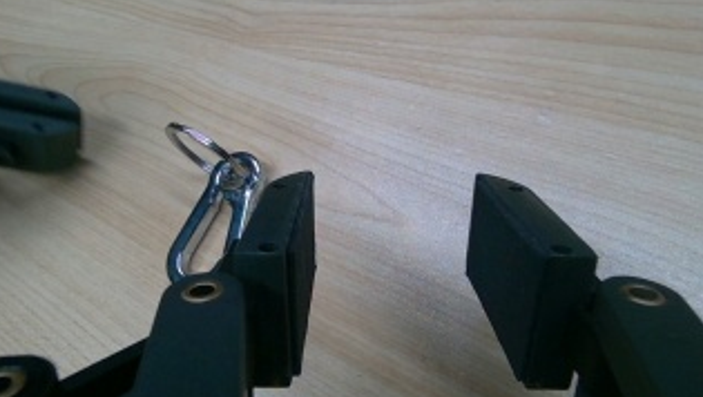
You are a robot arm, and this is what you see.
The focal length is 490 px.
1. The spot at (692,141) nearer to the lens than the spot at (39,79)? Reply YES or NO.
YES
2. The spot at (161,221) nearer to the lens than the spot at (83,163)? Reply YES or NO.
YES
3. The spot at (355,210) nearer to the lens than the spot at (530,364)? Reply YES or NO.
NO
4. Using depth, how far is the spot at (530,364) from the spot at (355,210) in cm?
7.7 cm
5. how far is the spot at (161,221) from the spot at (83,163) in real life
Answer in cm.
5.4 cm
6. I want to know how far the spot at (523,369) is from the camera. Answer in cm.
7.9 cm
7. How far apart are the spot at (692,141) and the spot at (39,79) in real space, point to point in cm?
27.1 cm
